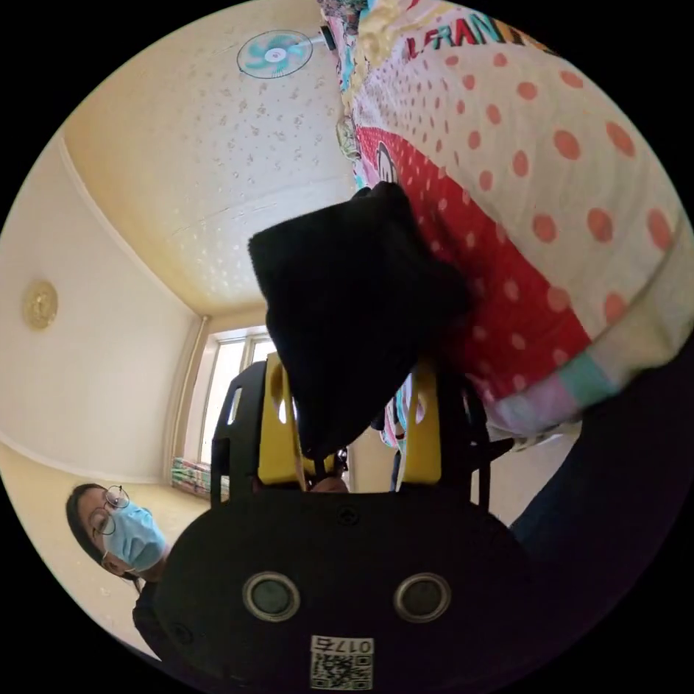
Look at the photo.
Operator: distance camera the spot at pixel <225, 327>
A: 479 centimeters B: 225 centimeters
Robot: B
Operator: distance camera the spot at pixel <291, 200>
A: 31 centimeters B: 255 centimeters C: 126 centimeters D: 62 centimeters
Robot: C
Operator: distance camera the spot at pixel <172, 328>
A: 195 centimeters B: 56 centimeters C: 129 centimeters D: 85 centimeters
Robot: A
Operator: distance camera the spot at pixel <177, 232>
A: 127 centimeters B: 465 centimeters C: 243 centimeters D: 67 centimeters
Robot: A
